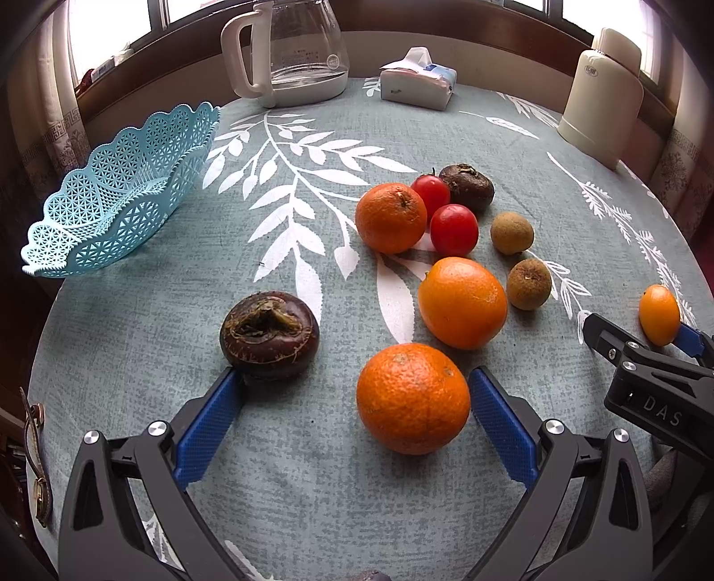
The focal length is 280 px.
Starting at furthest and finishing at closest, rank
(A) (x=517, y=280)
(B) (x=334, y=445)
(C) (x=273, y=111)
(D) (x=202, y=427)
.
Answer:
1. (C) (x=273, y=111)
2. (A) (x=517, y=280)
3. (B) (x=334, y=445)
4. (D) (x=202, y=427)

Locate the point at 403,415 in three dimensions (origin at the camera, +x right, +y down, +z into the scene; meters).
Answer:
(0.014, 0.036, 0.074)

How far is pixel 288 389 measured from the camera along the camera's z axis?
0.360 ft

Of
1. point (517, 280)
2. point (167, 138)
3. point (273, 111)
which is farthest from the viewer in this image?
point (273, 111)

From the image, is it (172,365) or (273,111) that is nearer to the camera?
(172,365)

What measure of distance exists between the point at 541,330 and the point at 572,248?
0.09 meters

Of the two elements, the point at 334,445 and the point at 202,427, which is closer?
the point at 202,427

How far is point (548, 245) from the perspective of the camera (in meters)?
0.16

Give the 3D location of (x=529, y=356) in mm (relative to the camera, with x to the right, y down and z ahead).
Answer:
(88, 32, 116)

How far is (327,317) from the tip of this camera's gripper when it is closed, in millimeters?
26

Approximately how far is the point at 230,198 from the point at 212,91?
54.2 centimetres

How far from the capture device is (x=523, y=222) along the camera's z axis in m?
0.14

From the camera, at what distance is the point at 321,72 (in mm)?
300

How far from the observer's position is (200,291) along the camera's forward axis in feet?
0.46

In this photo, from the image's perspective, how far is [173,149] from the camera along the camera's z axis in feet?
0.68

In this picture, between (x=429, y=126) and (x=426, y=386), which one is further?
(x=429, y=126)

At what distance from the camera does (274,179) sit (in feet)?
0.65

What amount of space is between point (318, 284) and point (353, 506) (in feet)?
0.35

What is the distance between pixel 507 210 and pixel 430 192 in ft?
0.23

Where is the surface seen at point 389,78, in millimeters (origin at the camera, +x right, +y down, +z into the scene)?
(47, -288, 284)

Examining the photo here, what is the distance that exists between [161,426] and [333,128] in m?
0.28

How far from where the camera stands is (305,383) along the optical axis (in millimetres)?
111

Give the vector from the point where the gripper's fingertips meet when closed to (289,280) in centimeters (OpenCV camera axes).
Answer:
(-3.5, -4.2, 1.4)

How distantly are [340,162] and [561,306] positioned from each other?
19.5 centimetres

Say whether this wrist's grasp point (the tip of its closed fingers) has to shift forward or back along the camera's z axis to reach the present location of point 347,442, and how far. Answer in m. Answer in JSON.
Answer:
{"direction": "back", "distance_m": 0.034}

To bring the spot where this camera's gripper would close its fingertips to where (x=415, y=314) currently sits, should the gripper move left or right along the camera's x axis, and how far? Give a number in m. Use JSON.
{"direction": "right", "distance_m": 0.030}

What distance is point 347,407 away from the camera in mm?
104
